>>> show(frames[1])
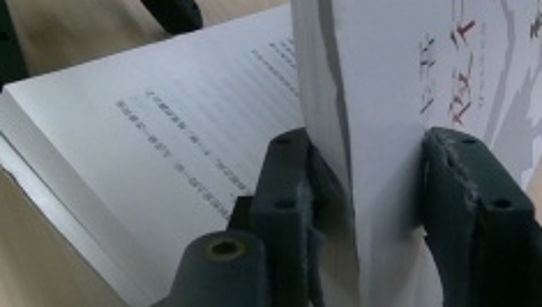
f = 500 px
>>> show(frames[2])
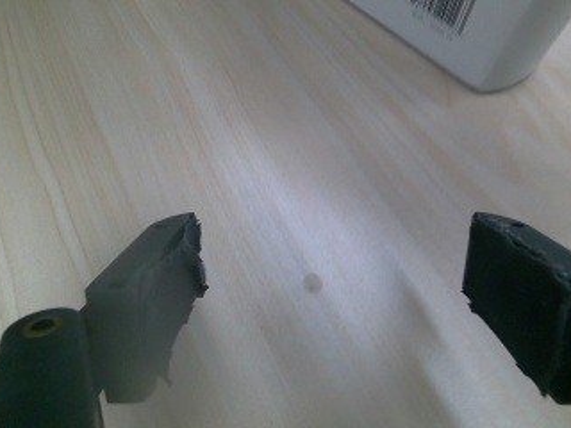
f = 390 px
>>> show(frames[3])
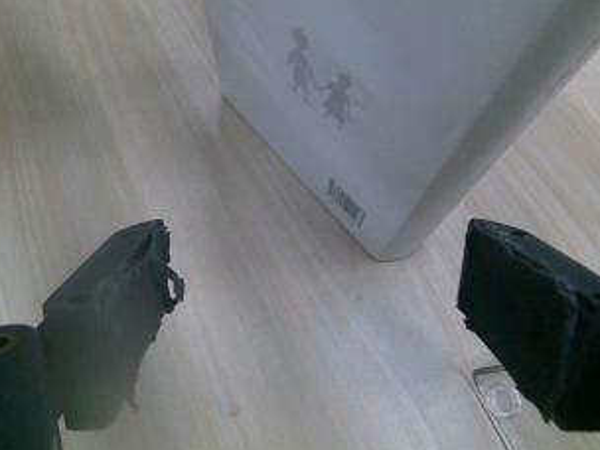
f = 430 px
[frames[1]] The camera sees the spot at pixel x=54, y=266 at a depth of 216 mm.
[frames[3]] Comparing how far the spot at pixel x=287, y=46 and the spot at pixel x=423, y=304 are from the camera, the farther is the spot at pixel x=423, y=304.
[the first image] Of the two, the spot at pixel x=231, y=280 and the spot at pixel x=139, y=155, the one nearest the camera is the spot at pixel x=231, y=280.
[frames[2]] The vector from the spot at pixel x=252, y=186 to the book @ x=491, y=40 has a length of 104 mm.
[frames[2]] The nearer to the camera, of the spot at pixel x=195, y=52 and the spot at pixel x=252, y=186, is the spot at pixel x=252, y=186.
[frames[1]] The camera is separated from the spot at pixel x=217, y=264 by 66 mm.
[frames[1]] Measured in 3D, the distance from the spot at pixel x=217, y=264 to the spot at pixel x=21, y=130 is 150 mm.
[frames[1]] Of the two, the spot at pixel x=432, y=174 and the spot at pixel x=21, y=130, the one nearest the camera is the spot at pixel x=432, y=174.
